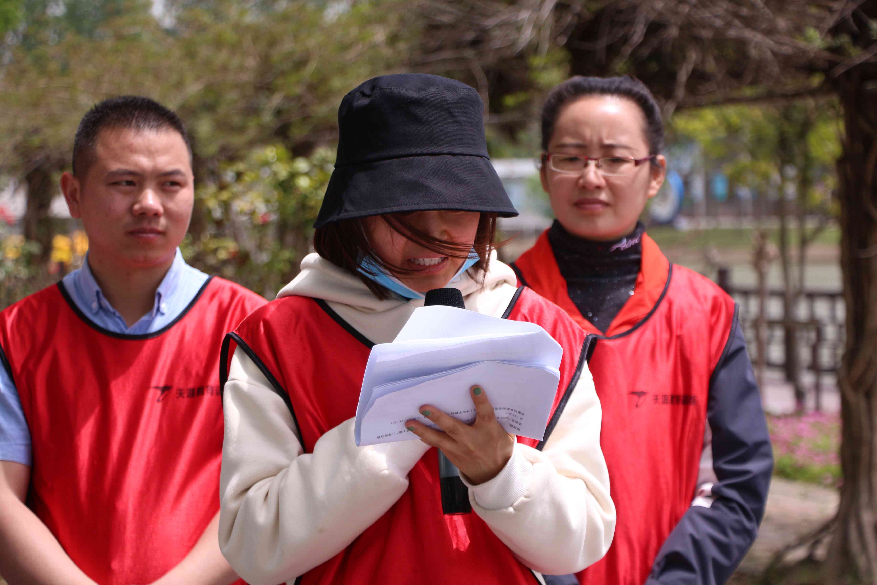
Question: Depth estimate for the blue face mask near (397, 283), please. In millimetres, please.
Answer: From the lens, the blue face mask near (397, 283) is about 1291mm away.

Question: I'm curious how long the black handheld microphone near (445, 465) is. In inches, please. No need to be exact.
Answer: From one end to the other, the black handheld microphone near (445, 465) is roughly 9in.

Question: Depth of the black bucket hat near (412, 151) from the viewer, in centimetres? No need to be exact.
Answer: The range from the camera to the black bucket hat near (412, 151) is 122cm.

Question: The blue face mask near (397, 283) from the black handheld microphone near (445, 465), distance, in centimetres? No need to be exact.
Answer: The segment joining the blue face mask near (397, 283) and the black handheld microphone near (445, 465) has a length of 21cm.

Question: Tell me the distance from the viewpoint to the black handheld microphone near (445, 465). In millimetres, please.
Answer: From where the picture was taken, the black handheld microphone near (445, 465) is about 1216mm away.

